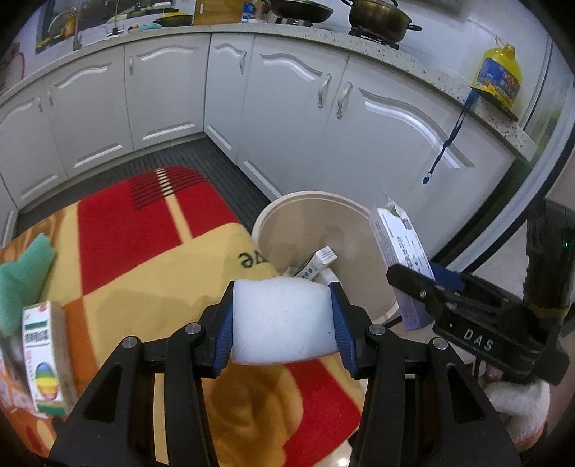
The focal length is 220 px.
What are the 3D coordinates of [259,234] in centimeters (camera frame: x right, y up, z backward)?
(-3.7, 0.1, -32.9)

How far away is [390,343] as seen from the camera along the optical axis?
67 millimetres

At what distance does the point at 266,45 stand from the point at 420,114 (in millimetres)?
585

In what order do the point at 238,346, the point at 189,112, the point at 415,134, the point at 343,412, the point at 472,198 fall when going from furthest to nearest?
the point at 189,112 > the point at 415,134 > the point at 472,198 > the point at 343,412 > the point at 238,346

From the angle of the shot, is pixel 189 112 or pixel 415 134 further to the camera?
pixel 189 112

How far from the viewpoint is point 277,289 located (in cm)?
10.4

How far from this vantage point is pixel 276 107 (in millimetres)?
678

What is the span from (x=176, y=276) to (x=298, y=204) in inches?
10.83

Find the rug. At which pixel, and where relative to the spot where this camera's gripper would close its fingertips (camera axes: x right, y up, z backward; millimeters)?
[151,252], offset (-134, 18, -63)

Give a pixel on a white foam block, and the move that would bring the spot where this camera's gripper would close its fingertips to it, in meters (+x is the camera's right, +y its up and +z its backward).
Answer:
(282,320), offset (-0.001, -0.004, 0.035)

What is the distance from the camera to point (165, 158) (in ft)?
3.595

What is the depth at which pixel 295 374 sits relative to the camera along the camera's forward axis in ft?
0.505

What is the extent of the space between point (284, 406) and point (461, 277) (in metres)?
0.190

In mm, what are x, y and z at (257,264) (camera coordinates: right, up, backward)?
(-26, -29, -215)

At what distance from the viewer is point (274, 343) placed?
0.089 m

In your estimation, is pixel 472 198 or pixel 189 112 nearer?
pixel 472 198

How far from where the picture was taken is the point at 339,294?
0.336 feet

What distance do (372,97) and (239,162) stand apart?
2.483ft

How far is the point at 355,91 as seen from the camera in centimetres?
44.0
